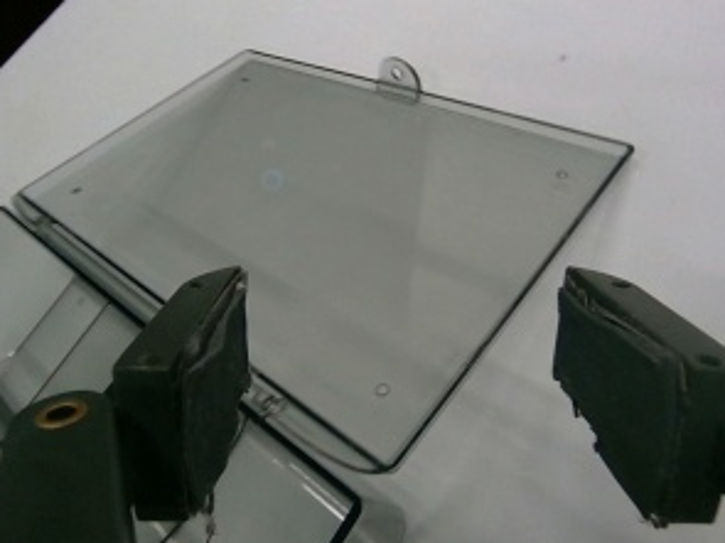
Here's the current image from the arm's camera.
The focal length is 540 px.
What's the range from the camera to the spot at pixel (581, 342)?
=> 92 millimetres
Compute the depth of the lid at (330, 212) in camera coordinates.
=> 198 millimetres
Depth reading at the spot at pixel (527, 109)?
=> 188 millimetres
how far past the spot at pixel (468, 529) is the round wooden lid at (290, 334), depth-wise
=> I can't answer that: there isn't a round wooden lid in the photo.
